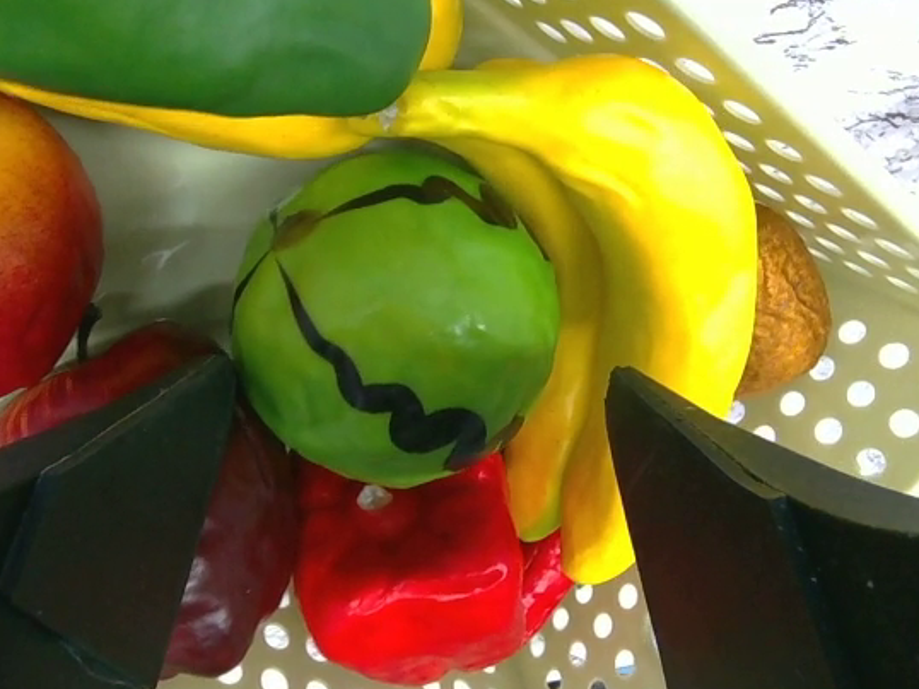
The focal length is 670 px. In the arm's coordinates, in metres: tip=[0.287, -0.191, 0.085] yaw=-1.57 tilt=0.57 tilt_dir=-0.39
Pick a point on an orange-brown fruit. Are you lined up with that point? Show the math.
Orange-brown fruit: pixel (791, 329)
Spot straight below the gripper: (413, 383)
Gap right in the image ≈ 0.117 m
Gap up in the image ≈ -0.007 m (as if seen from straight overhead; perspective puts the point's pixel above the landing spot)
Image right, in the arm's axes = (cos(yaw), sin(yaw)) = (cos(-1.57), sin(-1.57)) = (0.001, -1.000)
Image up, in the arm's axes = (-sin(yaw), cos(yaw)) = (1.000, 0.001)
Move = gap right · image right + gap up · image up = 0.117 · (0.001, -1.000) + (-0.007) · (1.000, 0.001) = (-0.007, -0.117) m
New position = tip + move = (0.287, -0.191) + (-0.007, -0.117) = (0.280, -0.308) m
Distance to move = √((-0.007)² + (-0.117)²) = 0.117 m
Lined up (within 0.02 m)? 0.117 ≥ 0.02, so no
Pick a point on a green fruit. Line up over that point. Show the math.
Green fruit: pixel (397, 312)
Spot straight below the gripper: (413, 383)
Gap right in the image ≈ -0.005 m
Gap up in the image ≈ 0.021 m
Image right, in the arm's axes = (cos(yaw), sin(yaw)) = (cos(-1.57), sin(-1.57)) = (0.001, -1.000)
Image up, in the arm's axes = (-sin(yaw), cos(yaw)) = (1.000, 0.001)
Move = gap right · image right + gap up · image up = -0.005 · (0.001, -1.000) + 0.021 · (1.000, 0.001) = (0.021, 0.005) m
New position = tip + move = (0.287, -0.191) + (0.021, 0.005) = (0.308, -0.186) m
Distance to move = √(0.021² + 0.005²) = 0.022 m
Lined up before moving (within 0.02 m)? 0.022 ≥ 0.02, so no
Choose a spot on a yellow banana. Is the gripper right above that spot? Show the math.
Yellow banana: pixel (639, 158)
Spot straight below the gripper: (413, 383)
Gap right in the image ≈ 0.042 m
Gap up in the image ≈ 0.050 m
Image right, in the arm's axes = (cos(yaw), sin(yaw)) = (cos(-1.57), sin(-1.57)) = (0.001, -1.000)
Image up, in the arm's axes = (-sin(yaw), cos(yaw)) = (1.000, 0.001)
Move = gap right · image right + gap up · image up = 0.042 · (0.001, -1.000) + 0.050 · (1.000, 0.001) = (0.050, -0.042) m
New position = tip + move = (0.287, -0.191) + (0.050, -0.042) = (0.337, -0.233) m
Distance to move = √(0.050² + (-0.042)²) = 0.065 m
Lined up (within 0.02 m)? 0.065 ≥ 0.02, so no
